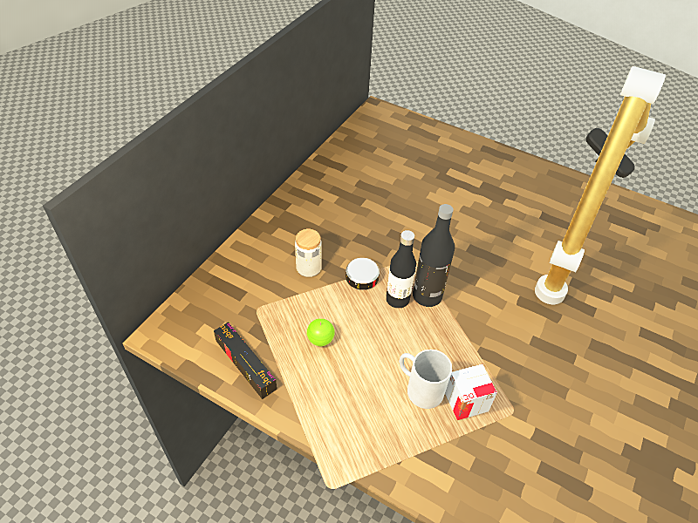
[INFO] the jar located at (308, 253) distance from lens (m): 1.45
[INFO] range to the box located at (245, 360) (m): 1.31
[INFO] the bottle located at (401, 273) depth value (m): 1.37
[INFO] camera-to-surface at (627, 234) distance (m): 1.67
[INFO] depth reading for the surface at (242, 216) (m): 1.66
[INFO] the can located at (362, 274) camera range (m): 1.49
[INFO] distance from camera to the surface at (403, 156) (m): 1.85
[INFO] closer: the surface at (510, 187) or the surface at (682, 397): surface at (682, 397)
